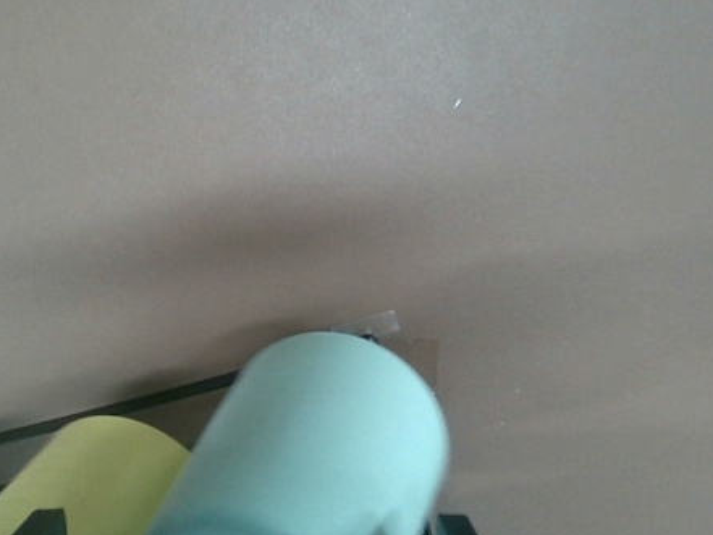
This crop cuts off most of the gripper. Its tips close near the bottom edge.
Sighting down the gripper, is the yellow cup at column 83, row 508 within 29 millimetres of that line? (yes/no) no
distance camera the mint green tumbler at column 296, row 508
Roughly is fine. Depth: 140 millimetres.
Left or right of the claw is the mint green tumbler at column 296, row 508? Easy: right.
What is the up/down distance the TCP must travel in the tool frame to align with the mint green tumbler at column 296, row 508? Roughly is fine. 16 millimetres up in the tool frame.
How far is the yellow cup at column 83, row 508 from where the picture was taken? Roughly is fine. It's about 172 millimetres away.
